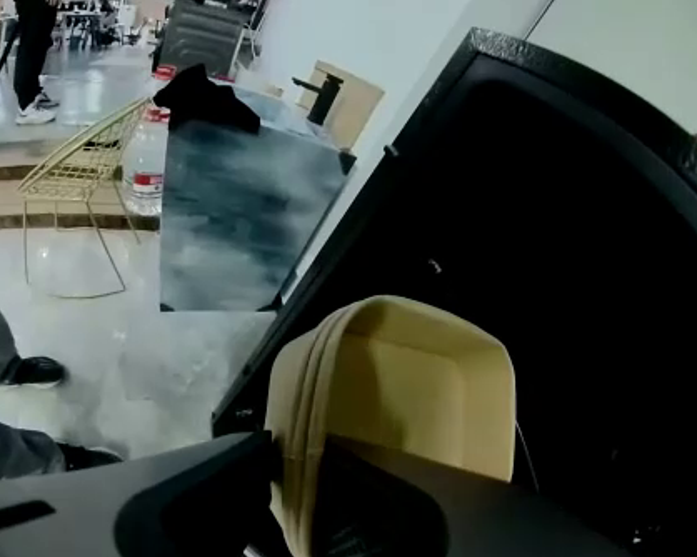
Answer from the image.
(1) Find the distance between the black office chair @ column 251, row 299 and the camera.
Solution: This image doesn't seem to have a black office chair in it.
(2) In this picture, how far from the camera is pixel column 476, row 364?
Solution: approx. 17.1 cm
(3) So how far is the container @ column 422, row 384 from pixel column 177, row 250?
Solution: approx. 79.4 cm
